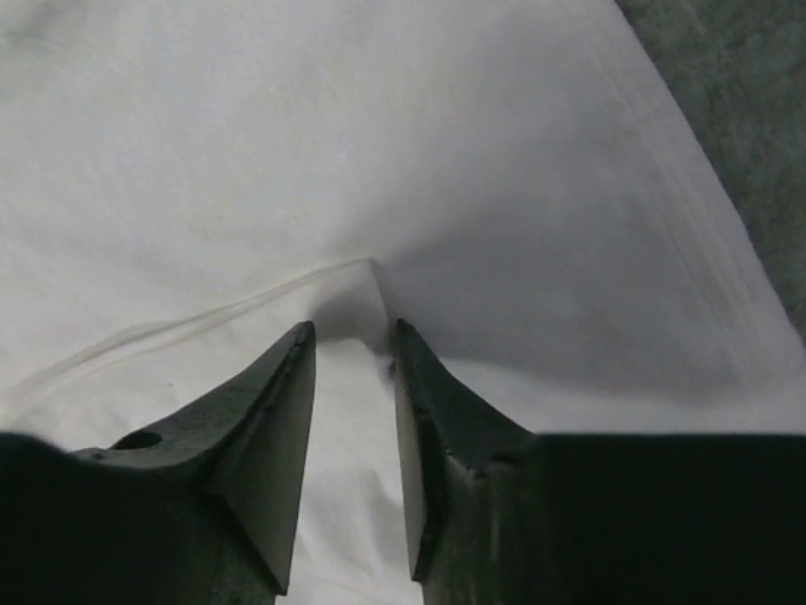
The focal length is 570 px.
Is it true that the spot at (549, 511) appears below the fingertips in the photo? yes
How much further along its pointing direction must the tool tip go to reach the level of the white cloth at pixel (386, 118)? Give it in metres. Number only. 0.023
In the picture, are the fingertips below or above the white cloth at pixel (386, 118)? below
